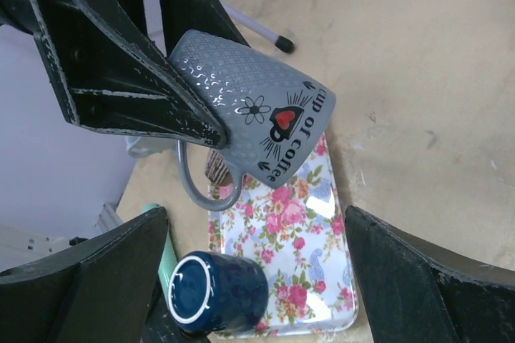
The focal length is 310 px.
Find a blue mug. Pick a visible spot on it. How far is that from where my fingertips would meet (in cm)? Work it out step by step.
Where the fingertips would meet: at (252, 230), depth: about 14.8 cm
Blue mug: at (218, 285), depth: about 31.7 cm
Forward = object depth - fingertip depth = 31.7 - 14.8 = 16.9 cm
Right of the fingertips: about -3.7 cm
Down from the fingertips: about 8.6 cm
Distance = sqrt(forward^2 + right^2 + down^2) = sqrt(16.9^2 + (-3.7)^2 + 8.6^2) = 19.3 cm
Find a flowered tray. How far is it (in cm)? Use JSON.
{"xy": [279, 229], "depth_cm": 38.5}
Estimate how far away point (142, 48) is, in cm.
13.8
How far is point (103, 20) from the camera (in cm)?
12.7
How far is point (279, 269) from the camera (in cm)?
36.7
